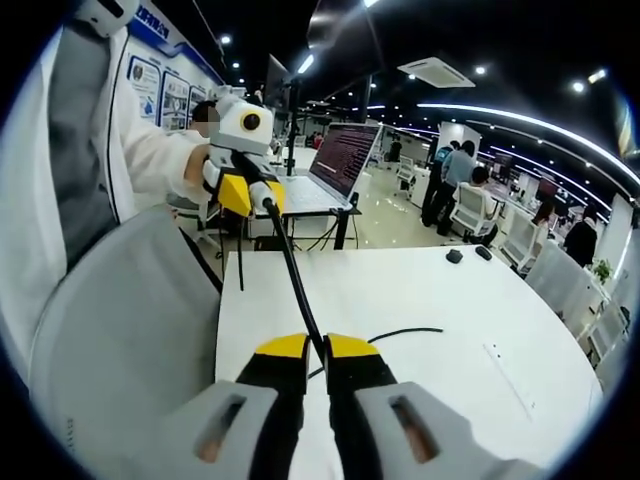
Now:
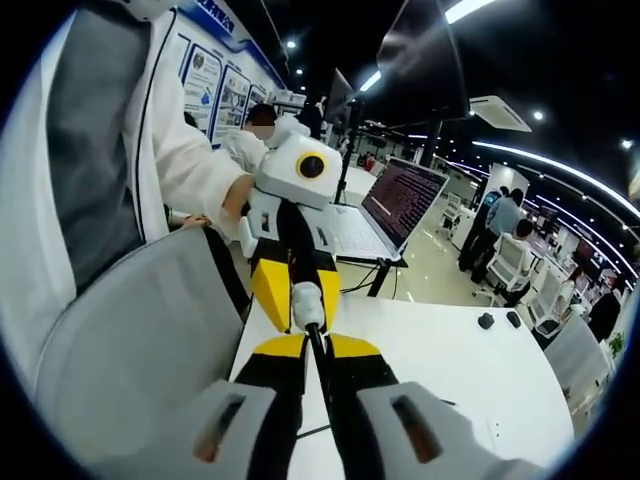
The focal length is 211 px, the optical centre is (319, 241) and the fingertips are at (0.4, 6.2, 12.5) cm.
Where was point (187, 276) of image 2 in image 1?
[160, 254]
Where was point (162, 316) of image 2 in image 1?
[141, 293]
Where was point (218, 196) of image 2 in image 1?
[179, 167]
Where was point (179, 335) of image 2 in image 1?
[161, 308]
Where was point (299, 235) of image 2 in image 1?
[248, 167]
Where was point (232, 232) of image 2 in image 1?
[195, 199]
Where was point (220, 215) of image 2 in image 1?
[184, 185]
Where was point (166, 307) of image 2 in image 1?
[144, 284]
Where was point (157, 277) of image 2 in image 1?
[134, 254]
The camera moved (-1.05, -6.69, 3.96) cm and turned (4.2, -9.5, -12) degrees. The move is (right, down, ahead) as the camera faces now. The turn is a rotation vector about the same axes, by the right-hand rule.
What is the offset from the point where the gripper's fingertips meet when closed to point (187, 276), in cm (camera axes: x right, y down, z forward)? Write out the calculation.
Match in image 1: (160, 254)
Lens distortion: too large to triangulate
Estimated depth ~ 27.7 cm
Right of the camera ~ -20.5 cm
Down from the camera ~ 5.4 cm
From the fingertips = (right, down, depth) - fingertips = (-20.5, 5.4, 27.7) - (0.4, 6.2, 12.5) = (-20.9, -0.8, 15.2) cm
Between the fingers? no
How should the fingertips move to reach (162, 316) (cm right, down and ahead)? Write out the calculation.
Match in image 1: (141, 293)
Lens distortion: too large to triangulate
Estimated depth ~ 21.6 cm
Right of the camera ~ -21.6 cm
Down from the camera ~ 10.3 cm
From the fingertips = (right, down, depth) - fingertips = (-21.6, 10.3, 21.6) - (0.4, 6.2, 12.5) = (-22.0, 4.1, 9.1) cm
Between the fingers? no
